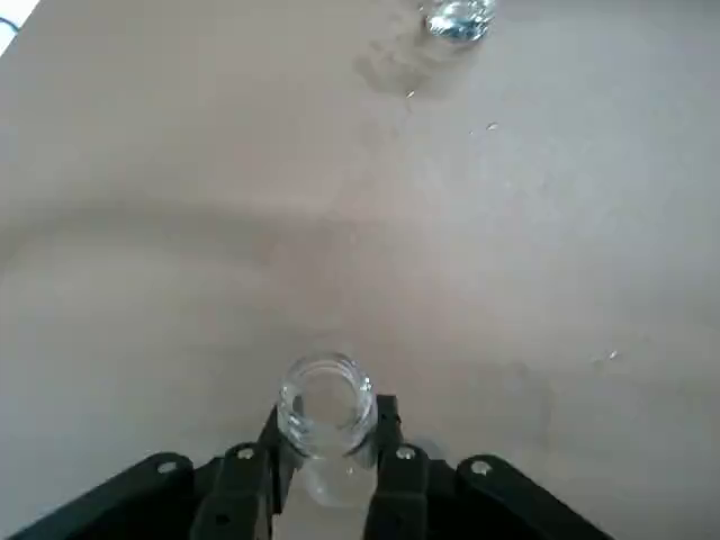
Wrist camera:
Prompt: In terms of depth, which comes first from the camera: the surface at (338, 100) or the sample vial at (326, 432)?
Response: sample vial at (326, 432)

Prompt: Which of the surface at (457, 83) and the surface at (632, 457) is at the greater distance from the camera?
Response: surface at (457, 83)

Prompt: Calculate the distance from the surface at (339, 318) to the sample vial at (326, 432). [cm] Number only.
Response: 14.8

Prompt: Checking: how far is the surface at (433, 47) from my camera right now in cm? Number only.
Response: 37.3

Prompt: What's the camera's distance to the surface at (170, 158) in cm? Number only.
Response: 33.3

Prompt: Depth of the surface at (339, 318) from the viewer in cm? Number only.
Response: 27.2

